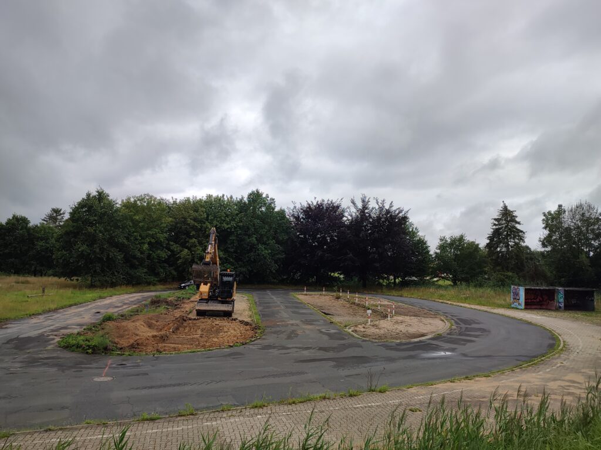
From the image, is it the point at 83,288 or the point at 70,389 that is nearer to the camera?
the point at 70,389

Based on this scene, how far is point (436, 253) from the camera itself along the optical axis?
6625 centimetres

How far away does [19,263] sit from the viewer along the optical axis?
6425 centimetres

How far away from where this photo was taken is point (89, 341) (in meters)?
14.3

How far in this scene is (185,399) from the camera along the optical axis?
9016mm

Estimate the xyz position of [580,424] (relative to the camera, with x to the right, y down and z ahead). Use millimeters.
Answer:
(3651, 2603, 4875)

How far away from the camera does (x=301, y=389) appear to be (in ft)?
32.8

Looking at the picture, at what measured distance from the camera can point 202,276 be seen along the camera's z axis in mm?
21906

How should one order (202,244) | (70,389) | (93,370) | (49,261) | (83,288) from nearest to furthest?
(70,389) < (93,370) < (83,288) < (202,244) < (49,261)

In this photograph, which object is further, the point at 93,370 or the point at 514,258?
the point at 514,258

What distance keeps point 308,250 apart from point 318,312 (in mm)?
31162

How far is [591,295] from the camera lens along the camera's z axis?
3500 centimetres

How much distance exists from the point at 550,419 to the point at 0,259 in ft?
262

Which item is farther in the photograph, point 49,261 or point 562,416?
point 49,261

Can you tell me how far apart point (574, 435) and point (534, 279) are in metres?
59.7

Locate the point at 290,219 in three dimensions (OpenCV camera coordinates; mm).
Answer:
(-1701, -923, 61969)

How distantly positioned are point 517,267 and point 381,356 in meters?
59.4

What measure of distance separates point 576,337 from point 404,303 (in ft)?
56.8

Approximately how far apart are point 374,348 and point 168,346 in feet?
27.9

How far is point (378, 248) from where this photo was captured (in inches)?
2115

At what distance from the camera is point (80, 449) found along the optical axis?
6148 millimetres

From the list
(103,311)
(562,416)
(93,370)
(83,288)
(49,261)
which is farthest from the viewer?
(49,261)

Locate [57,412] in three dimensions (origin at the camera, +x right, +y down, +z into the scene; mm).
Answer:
(-5183, 3995, 7973)
